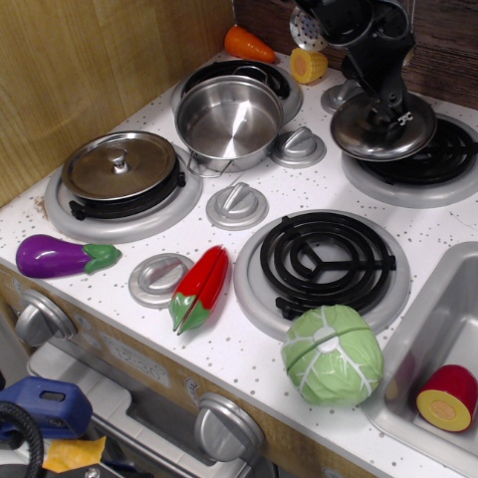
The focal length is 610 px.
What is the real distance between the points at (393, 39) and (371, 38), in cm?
2.0
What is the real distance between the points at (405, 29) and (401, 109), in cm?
5.6
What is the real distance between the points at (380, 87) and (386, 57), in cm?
2.3
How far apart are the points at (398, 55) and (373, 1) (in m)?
0.05
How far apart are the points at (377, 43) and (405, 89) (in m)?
0.05
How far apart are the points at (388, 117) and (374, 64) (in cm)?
5.2
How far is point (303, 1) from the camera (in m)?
0.40
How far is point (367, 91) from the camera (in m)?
0.52
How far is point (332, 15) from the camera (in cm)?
40.7
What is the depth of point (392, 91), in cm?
44.6
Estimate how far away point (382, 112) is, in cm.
48.0
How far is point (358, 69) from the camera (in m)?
0.45
